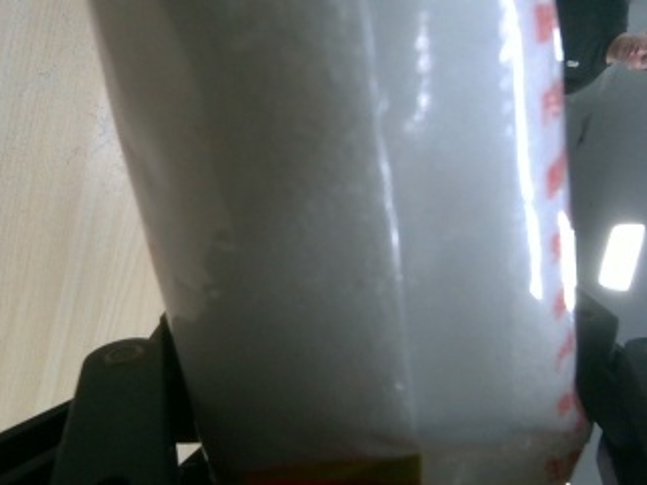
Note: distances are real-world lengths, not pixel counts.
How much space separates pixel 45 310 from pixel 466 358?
0.220 meters

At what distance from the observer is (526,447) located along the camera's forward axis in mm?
66

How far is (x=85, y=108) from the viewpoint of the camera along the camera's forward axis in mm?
212

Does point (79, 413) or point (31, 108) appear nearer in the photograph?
point (79, 413)

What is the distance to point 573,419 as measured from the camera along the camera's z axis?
68 mm

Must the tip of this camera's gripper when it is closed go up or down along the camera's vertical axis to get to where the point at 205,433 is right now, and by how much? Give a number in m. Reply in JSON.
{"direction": "down", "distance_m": 0.024}

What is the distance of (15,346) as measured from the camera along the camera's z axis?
20.4 cm

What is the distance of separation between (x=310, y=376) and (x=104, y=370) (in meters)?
0.033

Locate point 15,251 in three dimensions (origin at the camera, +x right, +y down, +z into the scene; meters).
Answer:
(-0.136, 0.004, 0.193)

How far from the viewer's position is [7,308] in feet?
0.640

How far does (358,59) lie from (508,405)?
5.3 cm

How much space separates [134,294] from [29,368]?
0.254ft

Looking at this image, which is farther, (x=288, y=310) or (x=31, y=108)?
(x=31, y=108)

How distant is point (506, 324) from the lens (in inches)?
2.50

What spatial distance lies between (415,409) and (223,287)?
3.3cm

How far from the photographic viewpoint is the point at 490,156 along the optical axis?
58 millimetres

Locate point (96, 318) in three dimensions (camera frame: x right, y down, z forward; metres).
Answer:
(-0.131, 0.044, 0.252)

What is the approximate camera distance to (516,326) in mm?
64

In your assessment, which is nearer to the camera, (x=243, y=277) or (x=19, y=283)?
(x=243, y=277)

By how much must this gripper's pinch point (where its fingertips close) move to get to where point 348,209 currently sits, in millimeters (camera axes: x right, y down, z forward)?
(-6, -11, -55)

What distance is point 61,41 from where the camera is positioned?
0.627 ft

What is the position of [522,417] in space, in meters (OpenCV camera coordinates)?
(0.030, 0.026, 0.066)

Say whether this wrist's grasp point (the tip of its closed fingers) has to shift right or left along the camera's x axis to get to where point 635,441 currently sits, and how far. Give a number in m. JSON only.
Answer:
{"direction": "right", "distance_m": 0.037}

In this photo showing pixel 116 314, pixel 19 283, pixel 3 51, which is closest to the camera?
pixel 3 51

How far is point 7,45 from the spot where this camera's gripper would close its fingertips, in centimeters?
16.5

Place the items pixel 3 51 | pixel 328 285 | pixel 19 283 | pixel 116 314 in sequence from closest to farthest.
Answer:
pixel 328 285 → pixel 3 51 → pixel 19 283 → pixel 116 314

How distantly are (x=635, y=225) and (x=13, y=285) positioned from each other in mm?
2452
